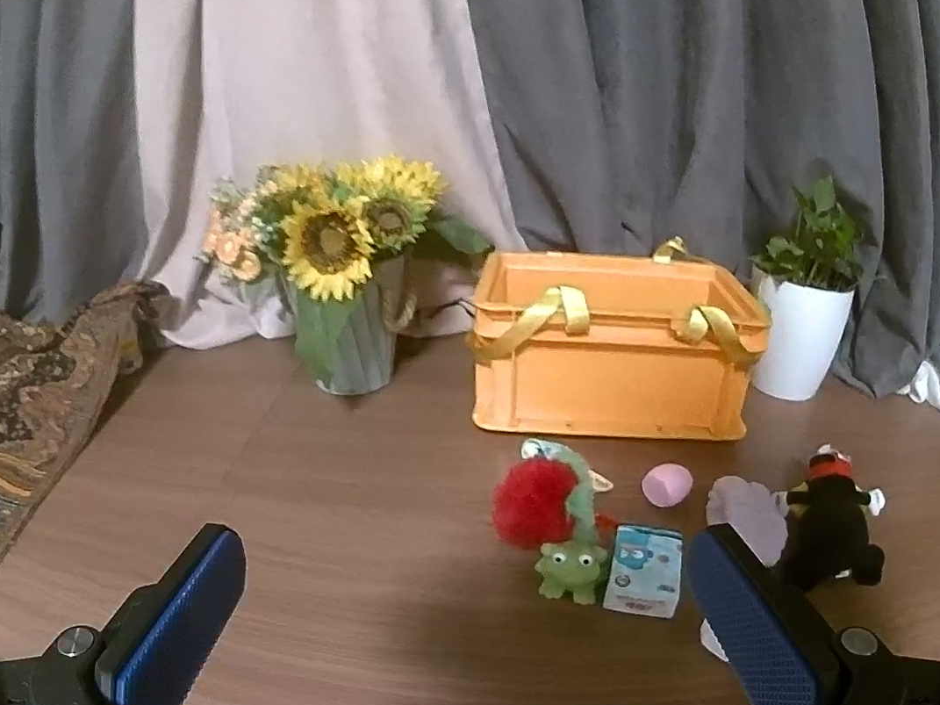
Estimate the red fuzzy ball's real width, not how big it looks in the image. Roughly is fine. around 0.05 metres
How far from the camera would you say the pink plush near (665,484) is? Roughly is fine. around 0.43 metres
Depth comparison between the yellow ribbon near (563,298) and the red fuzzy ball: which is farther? the yellow ribbon
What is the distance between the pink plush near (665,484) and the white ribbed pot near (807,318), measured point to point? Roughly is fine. around 0.29 metres
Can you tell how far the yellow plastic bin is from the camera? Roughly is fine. around 0.50 metres
